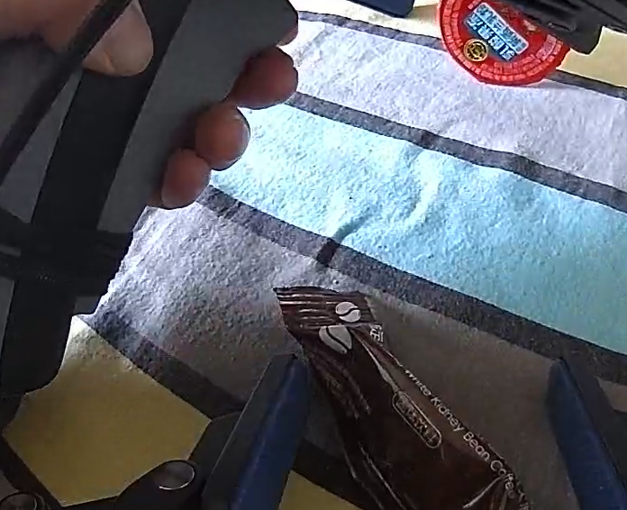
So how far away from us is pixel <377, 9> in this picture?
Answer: 0.207 m
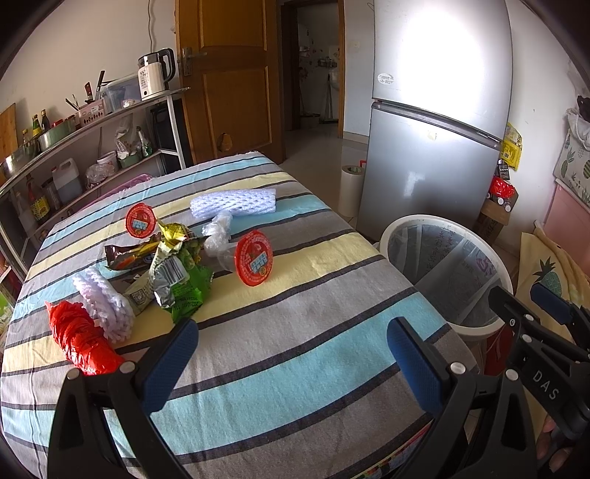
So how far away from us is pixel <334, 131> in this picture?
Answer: 2.700 m
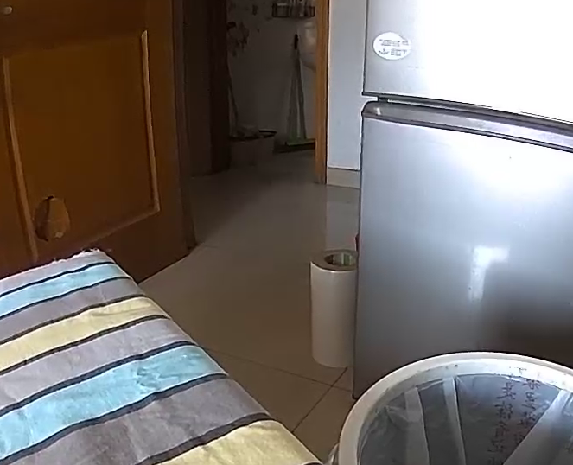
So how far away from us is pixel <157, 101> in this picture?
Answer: 1.666 m
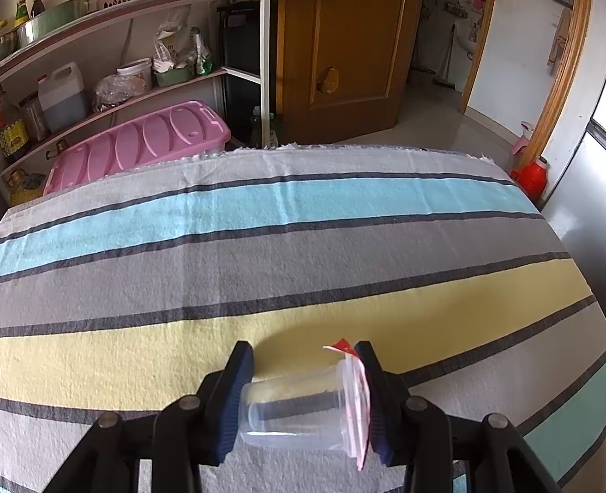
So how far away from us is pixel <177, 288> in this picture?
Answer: 0.139 m
